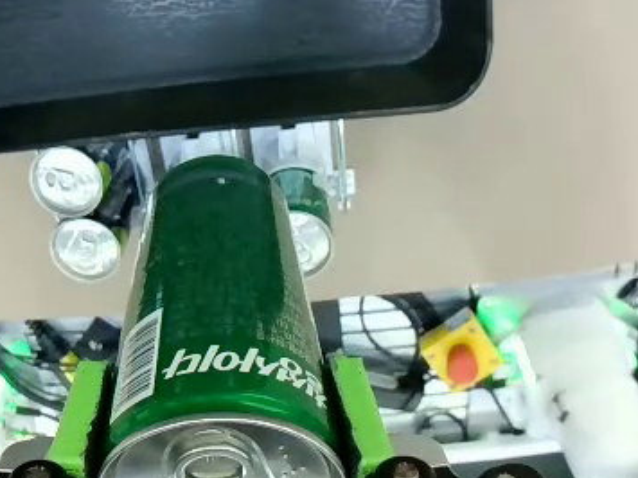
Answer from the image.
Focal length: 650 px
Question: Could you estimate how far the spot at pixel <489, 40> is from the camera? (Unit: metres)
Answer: In camera coordinates, the spot at pixel <489, 40> has a depth of 0.305 m.

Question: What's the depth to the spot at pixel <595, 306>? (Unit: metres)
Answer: In this image, the depth of the spot at pixel <595, 306> is roughly 0.776 m.

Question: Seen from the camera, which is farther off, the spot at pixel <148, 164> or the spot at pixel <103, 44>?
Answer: Comparing how far the spot at pixel <148, 164> and the spot at pixel <103, 44> are from the camera, the farther is the spot at pixel <148, 164>.

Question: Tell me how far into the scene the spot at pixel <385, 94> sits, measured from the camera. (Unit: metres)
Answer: The z-distance from the camera to the spot at pixel <385, 94> is 0.320 m.

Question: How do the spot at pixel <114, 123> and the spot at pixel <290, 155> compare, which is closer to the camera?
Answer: Weighing the spot at pixel <114, 123> against the spot at pixel <290, 155> for camera distance, the nearer is the spot at pixel <114, 123>.

